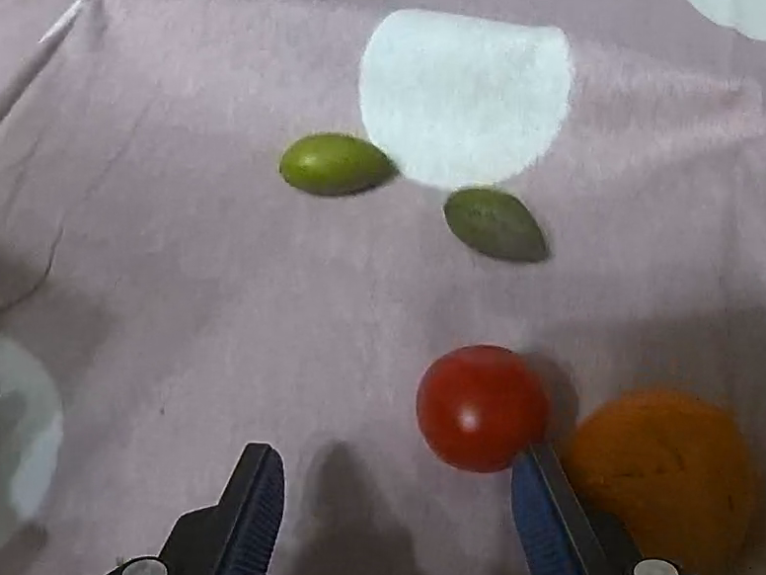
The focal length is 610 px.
- Raising the minimum range of a depth filter until one of the green fruit at <320, 162> or the orange at <665, 461> is dropped, which goes first?
A. the green fruit B. the orange
- B
- Listing them left to right as the camera sees them, which should I name first, the red tomato at <479, 399> or the green fruit at <320, 162>?
A. the red tomato B. the green fruit
- B
- If a grasp were aimed at the exact centre of this view, on which side of the gripper would the orange at <665, 461> be, right or left?
A. right B. left
- A
- If you spun the picture half a turn, which of the green fruit at <320, 162> or the red tomato at <479, 399> would sit higher in the frame?
A. the green fruit B. the red tomato
- B
- From the camera's view, would pushing the green fruit at <320, 162> on its left side make it slide toward the red tomato at <479, 399>?
A. no B. yes
- B
- Compared with the left side of the image, does the right side show more or less of the orange at <665, 461>?
A. more B. less
- A
